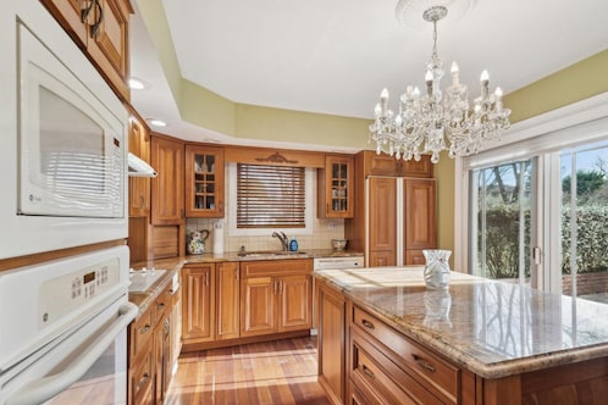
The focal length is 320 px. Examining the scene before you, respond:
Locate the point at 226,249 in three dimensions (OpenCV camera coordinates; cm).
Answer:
(-93, 59, 396)

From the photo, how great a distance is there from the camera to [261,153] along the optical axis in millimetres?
3899

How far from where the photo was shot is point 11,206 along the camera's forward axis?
56 centimetres

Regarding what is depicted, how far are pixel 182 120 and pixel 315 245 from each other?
224 cm

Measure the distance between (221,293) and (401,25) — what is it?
9.30ft

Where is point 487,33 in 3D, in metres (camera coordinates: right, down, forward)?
(1.23, -1.11, 2.05)

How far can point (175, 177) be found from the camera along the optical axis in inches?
137

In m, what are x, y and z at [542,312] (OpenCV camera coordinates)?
(1.00, 0.46, 1.19)

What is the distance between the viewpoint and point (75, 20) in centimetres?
94

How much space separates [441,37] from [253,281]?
2758mm

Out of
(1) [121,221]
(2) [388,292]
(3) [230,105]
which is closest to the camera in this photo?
(1) [121,221]

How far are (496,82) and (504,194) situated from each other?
3.62 ft

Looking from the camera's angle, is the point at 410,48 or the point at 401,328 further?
the point at 410,48

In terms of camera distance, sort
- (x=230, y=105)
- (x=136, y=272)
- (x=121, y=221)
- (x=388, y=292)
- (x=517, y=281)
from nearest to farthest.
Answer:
1. (x=121, y=221)
2. (x=388, y=292)
3. (x=136, y=272)
4. (x=517, y=281)
5. (x=230, y=105)

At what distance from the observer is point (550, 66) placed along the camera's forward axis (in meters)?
2.42

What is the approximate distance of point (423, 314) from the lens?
1.23m

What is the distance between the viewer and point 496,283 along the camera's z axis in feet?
5.94

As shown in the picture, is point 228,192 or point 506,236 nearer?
point 506,236

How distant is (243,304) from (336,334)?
165 cm

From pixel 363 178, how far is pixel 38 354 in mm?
3498

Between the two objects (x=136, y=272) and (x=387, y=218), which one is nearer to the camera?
(x=136, y=272)

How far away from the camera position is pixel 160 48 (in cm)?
197

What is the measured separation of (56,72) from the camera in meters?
0.72
